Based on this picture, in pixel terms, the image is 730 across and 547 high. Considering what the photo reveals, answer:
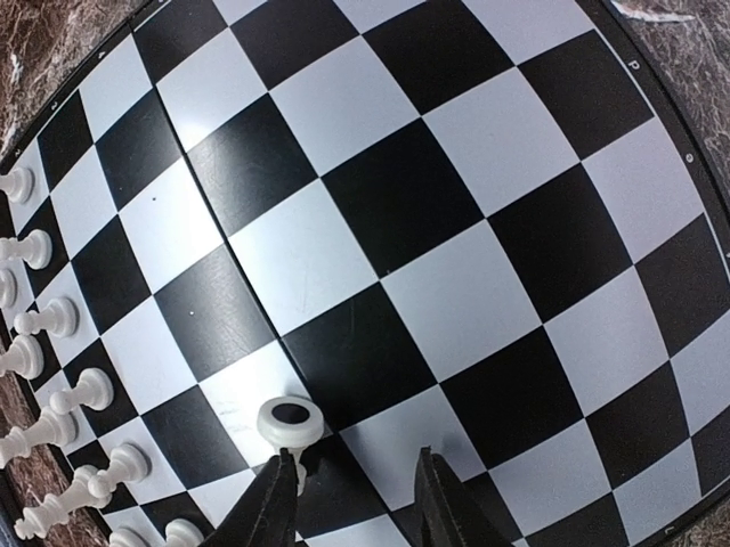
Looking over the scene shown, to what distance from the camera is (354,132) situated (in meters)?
0.100

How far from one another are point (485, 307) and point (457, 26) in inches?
3.10

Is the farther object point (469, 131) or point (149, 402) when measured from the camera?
point (149, 402)

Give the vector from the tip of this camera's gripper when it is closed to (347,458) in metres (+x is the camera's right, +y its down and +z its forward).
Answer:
(-0.002, 0.001, 0.011)

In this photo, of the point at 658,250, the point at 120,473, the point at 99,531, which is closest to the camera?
the point at 658,250

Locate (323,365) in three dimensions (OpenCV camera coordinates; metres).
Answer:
(-0.008, 0.025, 0.104)

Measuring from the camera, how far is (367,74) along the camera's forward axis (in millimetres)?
98

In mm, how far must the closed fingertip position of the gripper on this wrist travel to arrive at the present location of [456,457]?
29

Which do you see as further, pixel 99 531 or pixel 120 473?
pixel 99 531

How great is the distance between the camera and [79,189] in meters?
0.119

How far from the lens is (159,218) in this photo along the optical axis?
112 millimetres

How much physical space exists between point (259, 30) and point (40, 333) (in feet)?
0.476

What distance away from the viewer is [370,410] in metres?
0.103

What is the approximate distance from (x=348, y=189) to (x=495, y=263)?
43 millimetres

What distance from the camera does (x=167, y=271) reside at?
11.2cm

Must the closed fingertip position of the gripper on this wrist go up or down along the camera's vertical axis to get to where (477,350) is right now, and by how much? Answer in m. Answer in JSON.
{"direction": "up", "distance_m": 0.032}

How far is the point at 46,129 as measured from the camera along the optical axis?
0.402 feet

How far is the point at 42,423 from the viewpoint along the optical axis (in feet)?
0.376

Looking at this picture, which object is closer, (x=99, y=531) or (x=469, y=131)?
(x=469, y=131)

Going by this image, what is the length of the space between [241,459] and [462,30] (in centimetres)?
14.5

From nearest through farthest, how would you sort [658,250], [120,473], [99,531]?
[658,250] < [120,473] < [99,531]

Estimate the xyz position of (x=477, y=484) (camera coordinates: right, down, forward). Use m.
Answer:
(0.036, 0.061, 0.099)

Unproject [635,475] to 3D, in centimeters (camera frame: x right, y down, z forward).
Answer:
(8.8, 6.3, 8.9)

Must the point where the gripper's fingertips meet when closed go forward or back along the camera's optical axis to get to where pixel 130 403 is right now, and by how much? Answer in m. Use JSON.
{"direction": "forward", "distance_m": 0.024}

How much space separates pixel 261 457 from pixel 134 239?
81 mm

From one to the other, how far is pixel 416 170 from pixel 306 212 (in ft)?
0.102

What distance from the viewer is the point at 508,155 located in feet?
0.305
